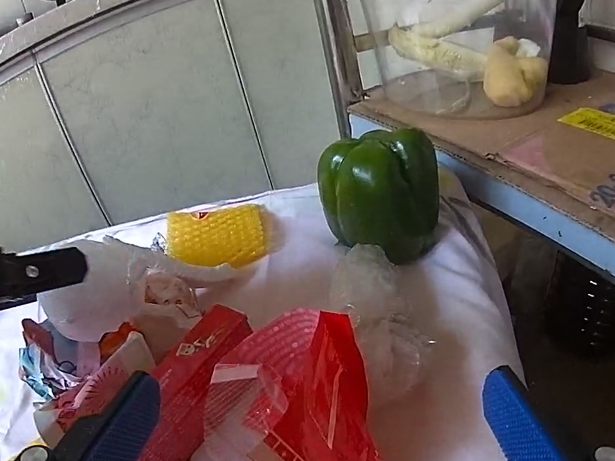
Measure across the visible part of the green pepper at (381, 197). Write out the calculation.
Real size ≈ 8.0 cm
Endpoints: (322, 203), (438, 192)
Apparent size = sqrt((438 - 322)^2 + (203 - 192)^2) = 117 px
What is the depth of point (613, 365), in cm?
50.8
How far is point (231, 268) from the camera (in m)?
0.292
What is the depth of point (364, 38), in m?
0.421
